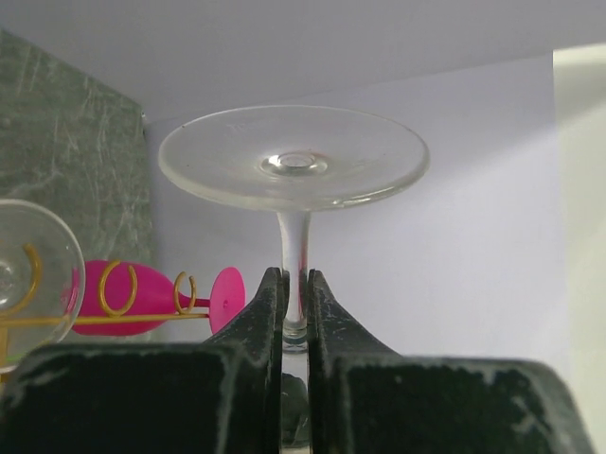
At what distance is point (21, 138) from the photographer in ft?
1.752

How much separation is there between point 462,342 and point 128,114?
85.0 centimetres

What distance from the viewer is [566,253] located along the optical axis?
0.726m

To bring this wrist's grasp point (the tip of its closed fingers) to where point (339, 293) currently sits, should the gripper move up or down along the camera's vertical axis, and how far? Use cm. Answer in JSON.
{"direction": "down", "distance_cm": 12.0}

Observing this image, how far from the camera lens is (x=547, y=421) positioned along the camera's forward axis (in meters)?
0.030

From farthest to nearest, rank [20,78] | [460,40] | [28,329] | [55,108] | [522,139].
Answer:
[522,139] > [460,40] > [55,108] > [20,78] > [28,329]

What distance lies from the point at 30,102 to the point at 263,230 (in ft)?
1.538

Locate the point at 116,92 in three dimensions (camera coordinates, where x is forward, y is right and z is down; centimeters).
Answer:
(75.5, -38.0, -28.2)

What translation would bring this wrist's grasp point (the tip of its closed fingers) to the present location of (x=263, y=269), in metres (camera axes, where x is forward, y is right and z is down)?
(0.682, -0.087, 0.070)

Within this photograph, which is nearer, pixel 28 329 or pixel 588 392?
pixel 28 329

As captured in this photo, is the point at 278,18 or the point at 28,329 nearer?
the point at 28,329

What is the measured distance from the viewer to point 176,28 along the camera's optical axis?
1.845 feet

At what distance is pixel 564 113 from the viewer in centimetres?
73.6

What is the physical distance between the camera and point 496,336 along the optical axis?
74.6 cm

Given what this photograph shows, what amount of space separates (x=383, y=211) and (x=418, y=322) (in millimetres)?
243

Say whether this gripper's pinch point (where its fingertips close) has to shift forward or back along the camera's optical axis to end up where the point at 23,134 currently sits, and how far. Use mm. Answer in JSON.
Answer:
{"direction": "forward", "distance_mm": 389}

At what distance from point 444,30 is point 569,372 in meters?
0.689

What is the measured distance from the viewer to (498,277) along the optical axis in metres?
0.746

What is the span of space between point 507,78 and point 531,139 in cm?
13.2

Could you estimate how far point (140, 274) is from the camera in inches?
15.05

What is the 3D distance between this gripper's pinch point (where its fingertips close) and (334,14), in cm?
53.8

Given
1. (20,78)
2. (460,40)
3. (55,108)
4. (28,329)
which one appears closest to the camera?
(28,329)

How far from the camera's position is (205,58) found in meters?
0.649

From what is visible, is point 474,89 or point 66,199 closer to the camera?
point 66,199

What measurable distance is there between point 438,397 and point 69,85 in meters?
0.776

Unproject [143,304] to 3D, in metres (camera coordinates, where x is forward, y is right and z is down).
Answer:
(0.361, -0.155, 0.073)

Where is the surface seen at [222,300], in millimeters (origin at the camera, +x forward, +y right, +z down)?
(354, -76, 68)
